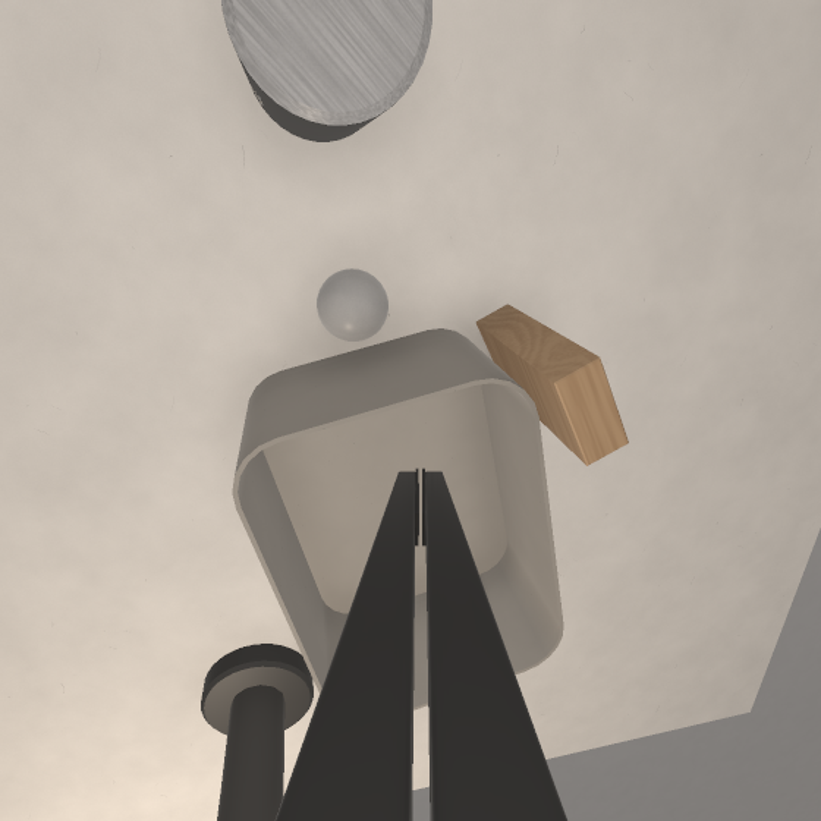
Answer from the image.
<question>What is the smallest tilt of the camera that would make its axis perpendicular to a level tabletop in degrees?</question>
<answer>27°</answer>
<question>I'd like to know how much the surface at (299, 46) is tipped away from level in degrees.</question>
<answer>0°</answer>
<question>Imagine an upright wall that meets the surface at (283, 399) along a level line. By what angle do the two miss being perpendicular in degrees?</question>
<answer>90°</answer>
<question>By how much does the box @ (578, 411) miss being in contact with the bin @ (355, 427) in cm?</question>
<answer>0.7 centimetres</answer>
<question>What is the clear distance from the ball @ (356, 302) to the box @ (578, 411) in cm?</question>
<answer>6.6 centimetres</answer>
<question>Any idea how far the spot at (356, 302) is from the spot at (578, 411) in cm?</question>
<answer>13.2 centimetres</answer>
